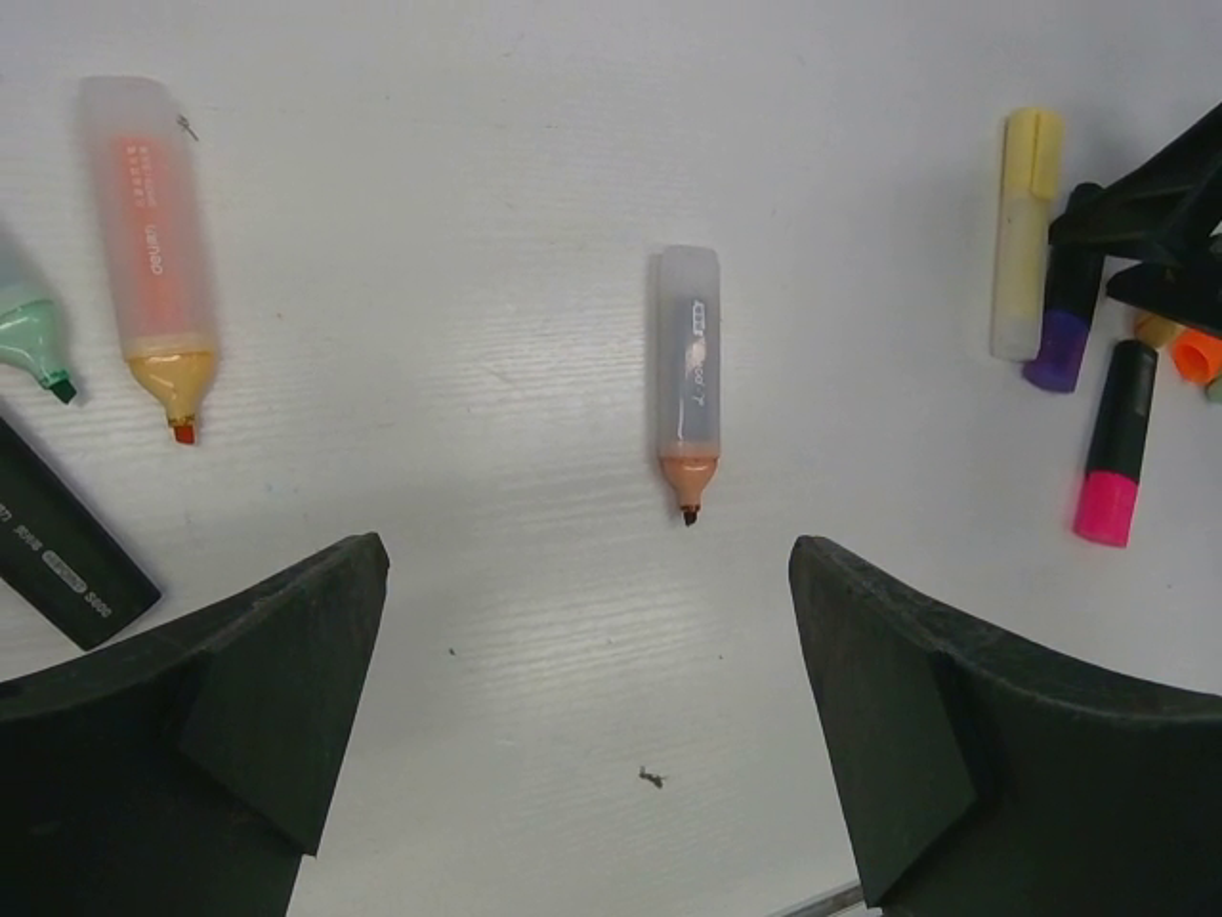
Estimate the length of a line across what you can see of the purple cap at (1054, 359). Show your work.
Real span ≈ 3.7 cm
Edges: (1045, 390), (1070, 314)
Apparent span = sqrt((1070 - 1045)^2 + (390 - 314)^2) = 80 px
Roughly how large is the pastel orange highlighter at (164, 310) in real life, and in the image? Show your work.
Real span ≈ 10.6 cm
Edges: (125, 78), (187, 443)
Apparent span = sqrt((187 - 125)^2 + (443 - 78)^2) = 370 px
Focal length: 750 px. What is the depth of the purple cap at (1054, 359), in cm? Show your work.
Distance = focal length * real span / apparent span = 750 * 3.7 / 80 = 34.7 cm
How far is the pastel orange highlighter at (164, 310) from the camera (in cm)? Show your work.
Distance = focal length * real span / apparent span = 750 * 10.6 / 370 = 21.5 cm
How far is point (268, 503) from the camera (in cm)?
23.0
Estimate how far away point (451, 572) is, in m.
0.252
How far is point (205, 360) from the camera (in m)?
0.216
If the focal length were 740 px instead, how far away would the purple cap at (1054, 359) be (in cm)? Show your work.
Distance = focal length * real span / apparent span = 740 * 3.7 / 80 = 34.2 cm
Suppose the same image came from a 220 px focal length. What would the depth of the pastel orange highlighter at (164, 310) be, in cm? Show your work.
Distance = focal length * real span / apparent span = 220 * 10.6 / 370 = 6.3 cm
